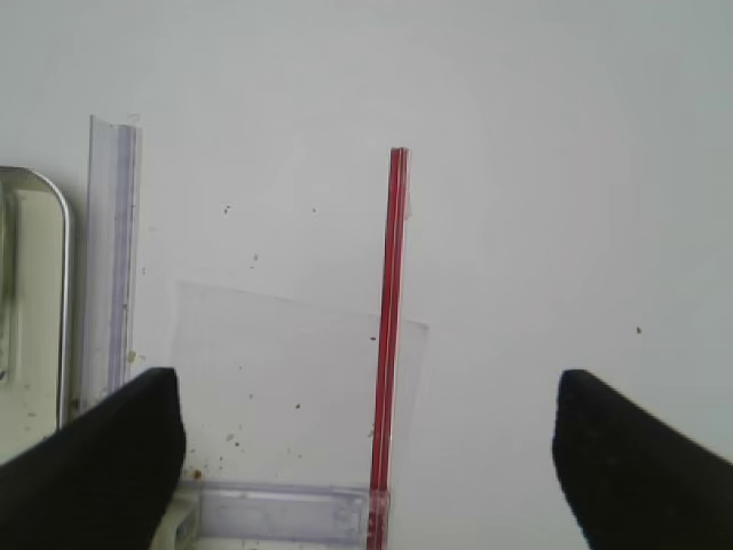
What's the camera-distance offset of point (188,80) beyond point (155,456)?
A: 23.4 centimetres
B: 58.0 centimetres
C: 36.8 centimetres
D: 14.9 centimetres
A
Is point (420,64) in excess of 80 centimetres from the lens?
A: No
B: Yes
A
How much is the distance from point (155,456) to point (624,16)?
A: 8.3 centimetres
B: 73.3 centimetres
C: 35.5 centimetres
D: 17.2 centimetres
C
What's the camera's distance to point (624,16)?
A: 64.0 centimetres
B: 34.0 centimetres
B
